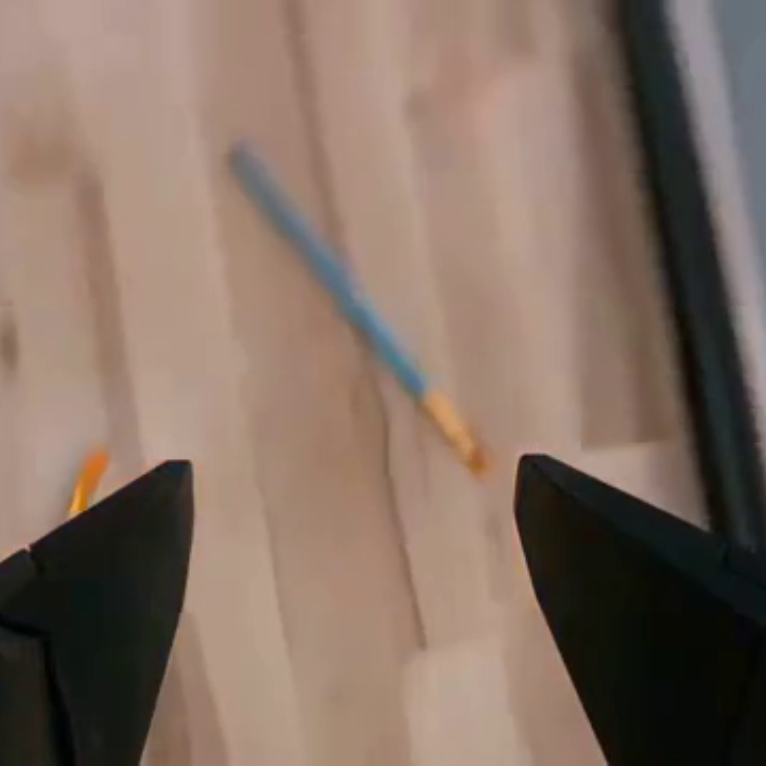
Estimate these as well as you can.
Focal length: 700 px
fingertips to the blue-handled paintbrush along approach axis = 190 millimetres
